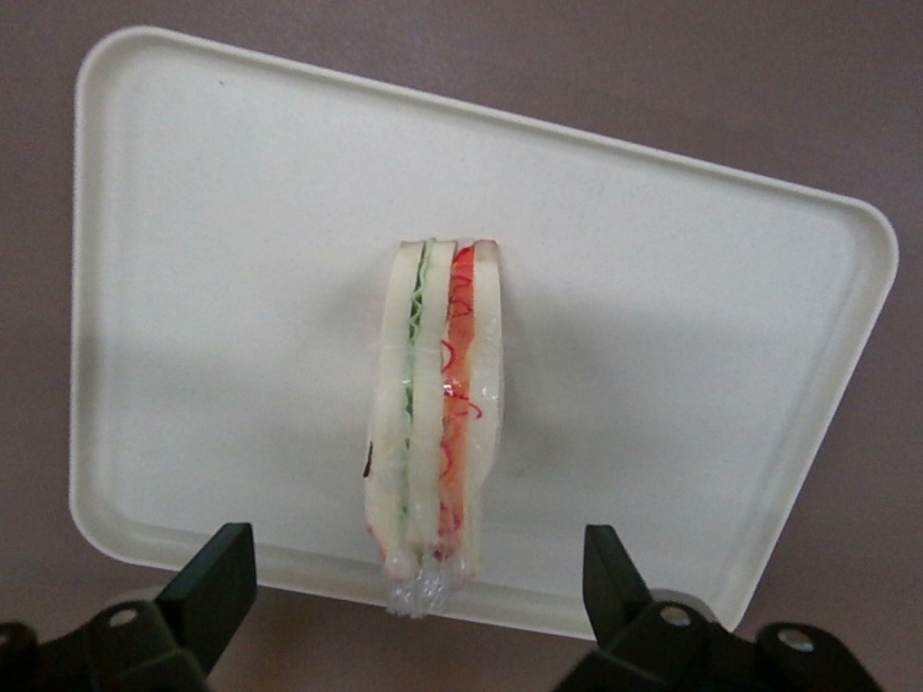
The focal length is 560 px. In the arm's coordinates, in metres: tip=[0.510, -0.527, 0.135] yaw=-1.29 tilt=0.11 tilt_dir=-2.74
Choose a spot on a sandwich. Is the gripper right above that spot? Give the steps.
Sandwich: at (434, 418)
Where the gripper would land: (430, 453)
Error right in the picture ~ 0.002 m
Error up in the picture ~ 0.011 m
Picture right, in the arm's axes = (cos(yaw), sin(yaw)) = (cos(-1.29), sin(-1.29)) = (0.277, -0.961)
Picture up, in the arm's axes = (-sin(yaw), cos(yaw)) = (0.961, 0.277)
Move = error right * picture right + error up * picture up = 0.002 * (0.277, -0.961) + 0.011 * (0.961, 0.277) = (0.011, 0.001) m
Goal = tip + move = (0.510, -0.527) + (0.011, 0.001) = (0.521, -0.526) m
Distance to move = sqrt(0.011**2 + 0.001**2) = 0.011 m
Lined up (within 0.02 m)? 0.011 < 0.02, so yes
